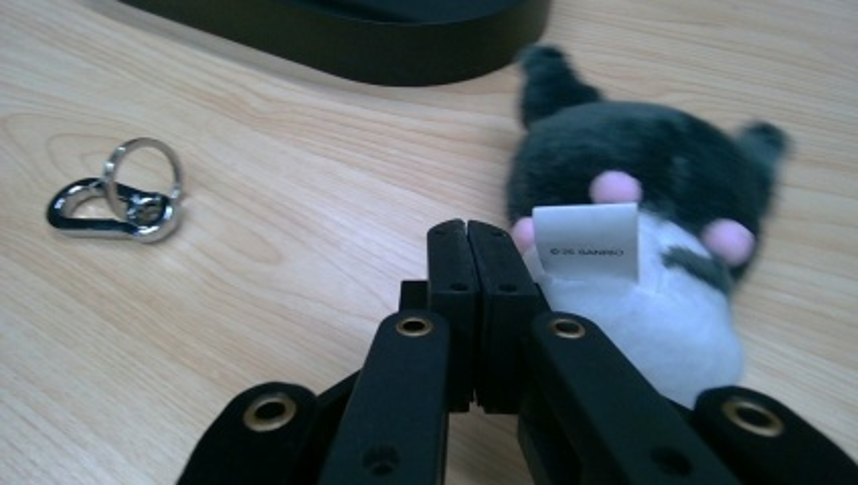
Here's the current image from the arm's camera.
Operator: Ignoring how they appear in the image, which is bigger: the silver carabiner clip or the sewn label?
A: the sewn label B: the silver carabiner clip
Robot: B: the silver carabiner clip
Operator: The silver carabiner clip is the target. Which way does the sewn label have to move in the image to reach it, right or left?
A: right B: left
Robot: B: left
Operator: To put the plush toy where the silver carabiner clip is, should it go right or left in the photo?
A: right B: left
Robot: B: left
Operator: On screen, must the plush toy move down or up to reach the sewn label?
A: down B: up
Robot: A: down
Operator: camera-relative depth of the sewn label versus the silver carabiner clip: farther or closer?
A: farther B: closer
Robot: B: closer
